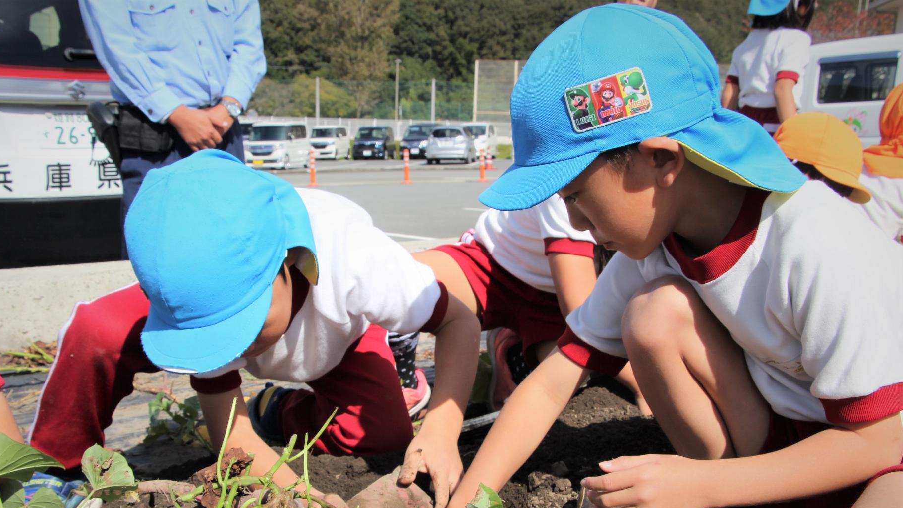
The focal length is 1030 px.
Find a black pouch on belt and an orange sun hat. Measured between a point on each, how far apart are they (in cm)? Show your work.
Black pouch on belt: pixel (106, 127), depth ≈ 216.1 cm
Orange sun hat: pixel (824, 149), depth ≈ 203.7 cm
Offset across the image ≈ 145.9 cm
Depth offset = 216.1 − 203.7 = 12.4 cm
Straight-line distance = √(offset across the image² + depth offset²) = √(145.9² + 12.4²) = 146.4 cm
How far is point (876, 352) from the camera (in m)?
1.220
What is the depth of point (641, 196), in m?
1.303
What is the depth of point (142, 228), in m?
1.357
